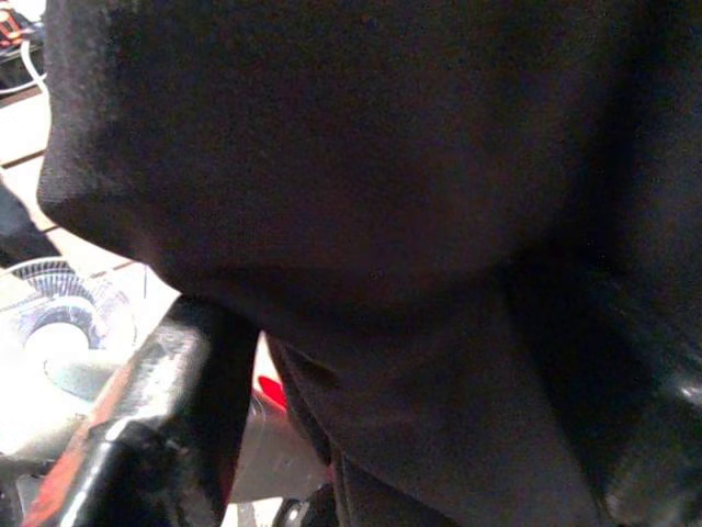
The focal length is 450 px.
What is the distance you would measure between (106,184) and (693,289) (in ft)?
0.331

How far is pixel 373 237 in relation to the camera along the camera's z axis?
0.224 feet

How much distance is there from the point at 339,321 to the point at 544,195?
4.2 cm

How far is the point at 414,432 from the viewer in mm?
101

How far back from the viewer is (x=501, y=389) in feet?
0.316

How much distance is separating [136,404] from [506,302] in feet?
0.226

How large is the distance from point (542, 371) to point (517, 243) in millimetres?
28

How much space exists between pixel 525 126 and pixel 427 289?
3.1cm

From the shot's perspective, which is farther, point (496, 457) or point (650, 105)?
point (496, 457)

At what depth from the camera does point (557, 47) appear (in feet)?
0.201

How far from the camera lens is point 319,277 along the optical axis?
0.241ft

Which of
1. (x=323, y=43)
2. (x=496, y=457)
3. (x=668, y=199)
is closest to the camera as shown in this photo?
(x=323, y=43)

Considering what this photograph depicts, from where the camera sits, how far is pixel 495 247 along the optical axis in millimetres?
78

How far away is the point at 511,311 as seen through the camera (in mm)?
91

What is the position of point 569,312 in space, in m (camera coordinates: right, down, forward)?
(0.037, 0.009, 0.075)

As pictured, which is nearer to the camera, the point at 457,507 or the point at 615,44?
the point at 615,44

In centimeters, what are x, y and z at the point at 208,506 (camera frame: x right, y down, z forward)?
(-2.0, 3.5, 6.3)

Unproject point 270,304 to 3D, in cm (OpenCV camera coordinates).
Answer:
(-1.3, 0.8, 7.4)

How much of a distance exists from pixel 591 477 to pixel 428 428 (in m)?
0.037

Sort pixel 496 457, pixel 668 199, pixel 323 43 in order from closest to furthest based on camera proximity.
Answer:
pixel 323 43 < pixel 668 199 < pixel 496 457

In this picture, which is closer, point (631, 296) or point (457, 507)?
point (631, 296)

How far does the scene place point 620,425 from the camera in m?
0.063

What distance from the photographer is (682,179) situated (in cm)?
7.2
